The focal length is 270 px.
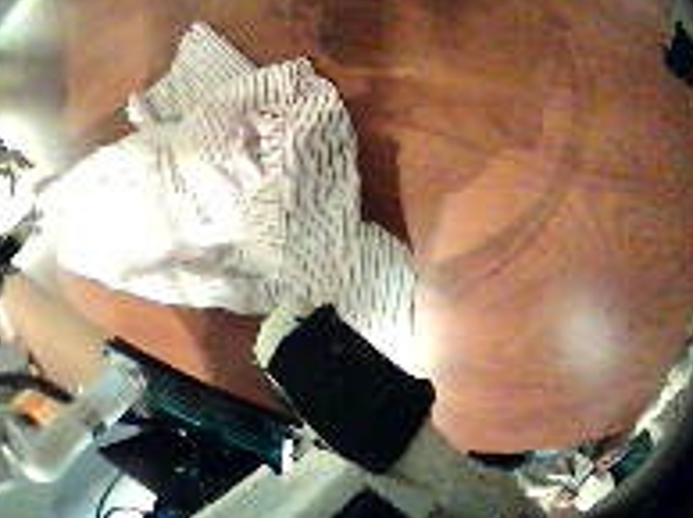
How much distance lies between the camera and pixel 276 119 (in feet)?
0.55

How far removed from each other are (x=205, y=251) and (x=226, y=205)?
5.7 cm

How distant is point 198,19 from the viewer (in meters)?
0.15

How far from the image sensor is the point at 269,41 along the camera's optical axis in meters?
0.16

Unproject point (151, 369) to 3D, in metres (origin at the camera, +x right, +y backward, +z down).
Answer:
(-0.365, -0.430, 0.243)

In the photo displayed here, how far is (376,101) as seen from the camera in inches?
6.85

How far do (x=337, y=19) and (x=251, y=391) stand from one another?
1.271 ft

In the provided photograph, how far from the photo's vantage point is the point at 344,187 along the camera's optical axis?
0.17 m

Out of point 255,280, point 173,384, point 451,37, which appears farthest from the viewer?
point 173,384

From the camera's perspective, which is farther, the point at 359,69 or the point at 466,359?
the point at 466,359

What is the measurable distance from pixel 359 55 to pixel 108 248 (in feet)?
1.14

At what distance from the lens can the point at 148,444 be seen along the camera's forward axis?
46.6 cm

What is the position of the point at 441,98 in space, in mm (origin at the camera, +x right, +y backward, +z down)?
(71, -168, -104)

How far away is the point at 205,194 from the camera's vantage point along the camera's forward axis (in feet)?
0.65

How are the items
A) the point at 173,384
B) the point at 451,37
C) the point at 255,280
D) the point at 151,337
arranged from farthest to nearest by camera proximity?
the point at 173,384
the point at 151,337
the point at 255,280
the point at 451,37

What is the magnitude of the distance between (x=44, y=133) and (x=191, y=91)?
0.33 metres

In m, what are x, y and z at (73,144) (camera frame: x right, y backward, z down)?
(-0.350, -0.208, -0.145)

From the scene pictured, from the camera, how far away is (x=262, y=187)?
0.19m

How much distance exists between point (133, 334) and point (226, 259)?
10.00 inches

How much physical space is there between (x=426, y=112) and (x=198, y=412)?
0.60 m

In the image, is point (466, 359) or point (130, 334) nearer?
point (466, 359)

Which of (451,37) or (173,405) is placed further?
(173,405)

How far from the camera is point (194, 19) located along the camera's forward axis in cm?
14.9
